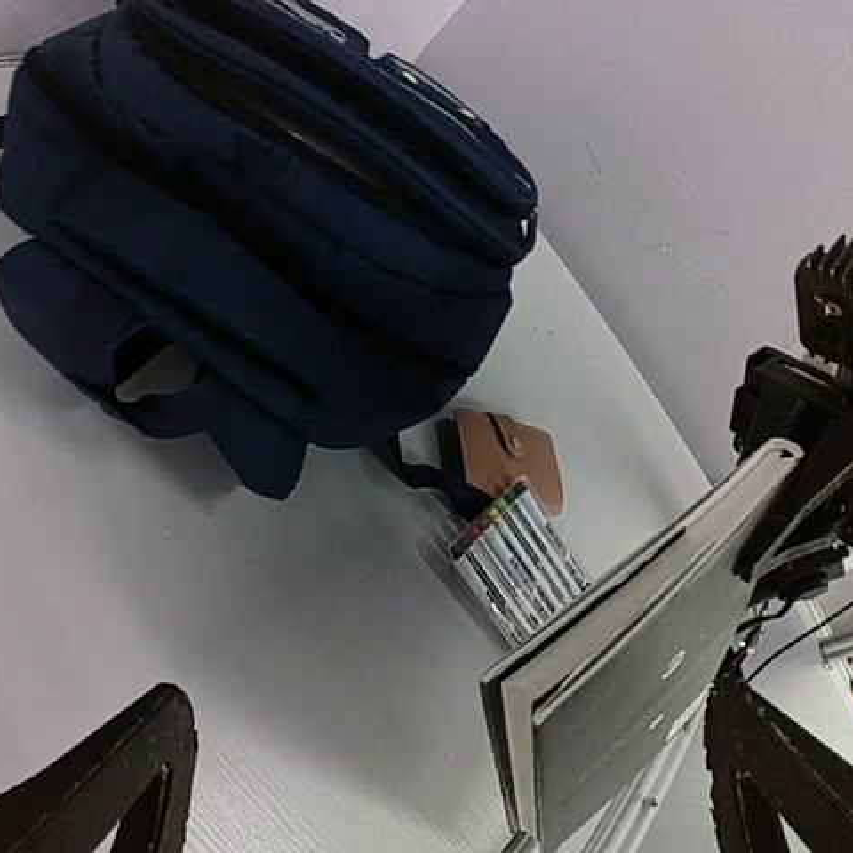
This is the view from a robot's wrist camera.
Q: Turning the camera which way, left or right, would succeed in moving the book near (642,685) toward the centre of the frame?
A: right
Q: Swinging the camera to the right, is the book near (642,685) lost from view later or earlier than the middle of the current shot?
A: later
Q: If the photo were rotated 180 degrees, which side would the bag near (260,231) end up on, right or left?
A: right
